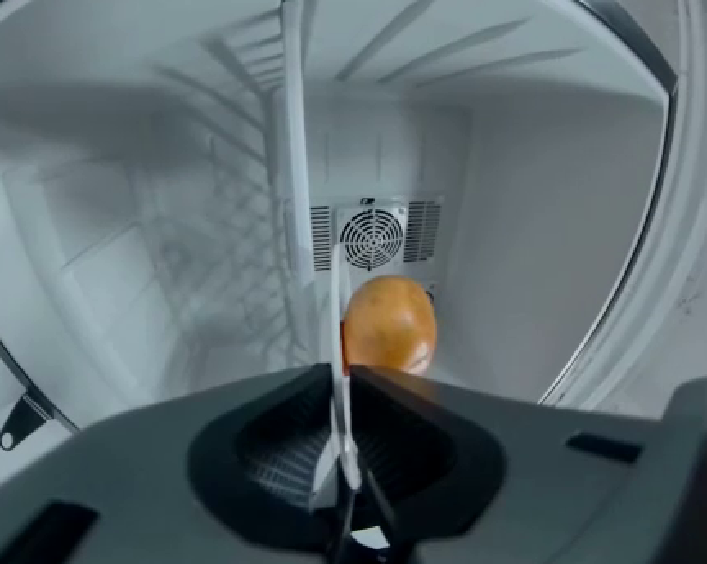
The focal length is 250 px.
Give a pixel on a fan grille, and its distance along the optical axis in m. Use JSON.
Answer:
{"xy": [372, 234], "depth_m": 0.298}

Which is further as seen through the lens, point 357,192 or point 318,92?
point 357,192

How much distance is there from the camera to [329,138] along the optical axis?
0.757 feet

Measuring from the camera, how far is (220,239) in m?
0.26

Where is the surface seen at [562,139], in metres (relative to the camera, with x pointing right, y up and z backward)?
(0.186, 0.118, -0.157)

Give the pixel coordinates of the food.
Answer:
(387,326)

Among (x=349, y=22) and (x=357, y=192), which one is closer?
(x=349, y=22)

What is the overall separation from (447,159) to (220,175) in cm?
26.6

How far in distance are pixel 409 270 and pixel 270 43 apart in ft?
1.02

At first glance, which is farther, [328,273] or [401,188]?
[328,273]

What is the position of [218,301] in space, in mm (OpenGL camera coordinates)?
(-181, -30, -309)

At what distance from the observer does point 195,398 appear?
0.07 metres

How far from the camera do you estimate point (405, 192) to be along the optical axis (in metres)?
0.28

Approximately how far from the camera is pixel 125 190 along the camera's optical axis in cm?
17.1

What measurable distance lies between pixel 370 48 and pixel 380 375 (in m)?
0.17

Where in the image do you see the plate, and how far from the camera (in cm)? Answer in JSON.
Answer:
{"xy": [295, 154], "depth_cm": 8.5}

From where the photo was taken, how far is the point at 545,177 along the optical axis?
0.611 feet

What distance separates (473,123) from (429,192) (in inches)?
4.10

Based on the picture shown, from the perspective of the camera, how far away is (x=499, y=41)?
0.07 m

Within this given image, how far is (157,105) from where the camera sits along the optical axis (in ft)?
0.53
